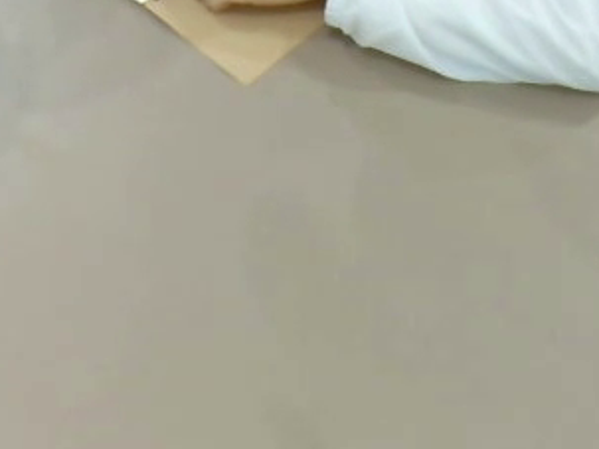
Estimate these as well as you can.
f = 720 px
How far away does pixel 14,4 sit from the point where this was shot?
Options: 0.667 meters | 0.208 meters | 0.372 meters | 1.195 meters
0.667 meters
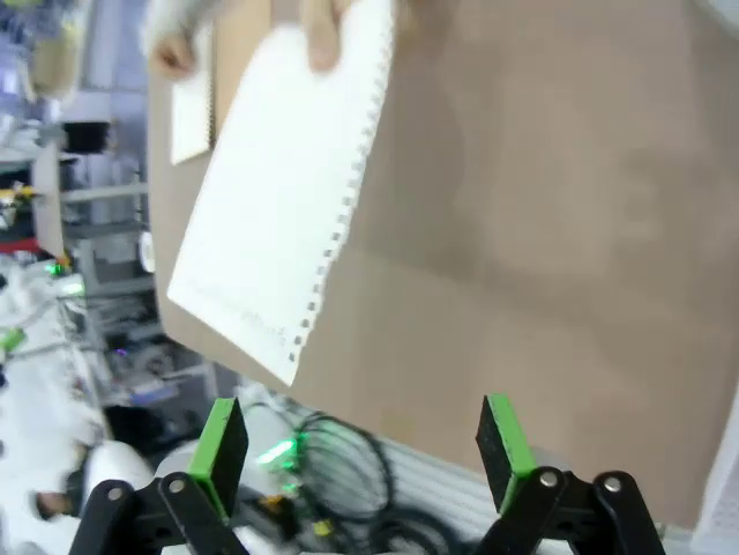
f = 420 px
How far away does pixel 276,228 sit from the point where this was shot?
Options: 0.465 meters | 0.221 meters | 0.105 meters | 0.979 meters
0.221 meters
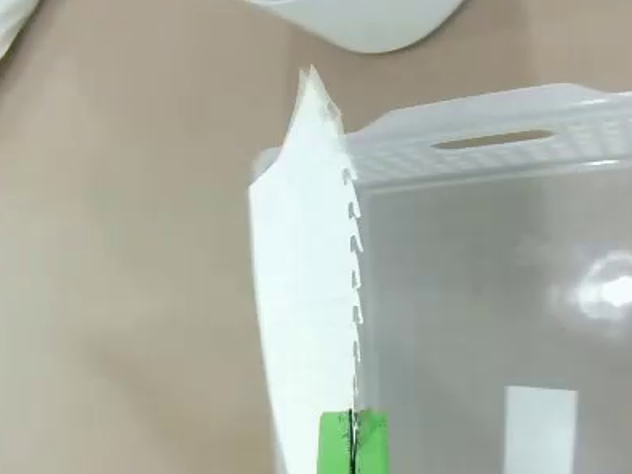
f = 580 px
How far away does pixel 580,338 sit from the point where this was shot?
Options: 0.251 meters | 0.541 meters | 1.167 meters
0.251 meters
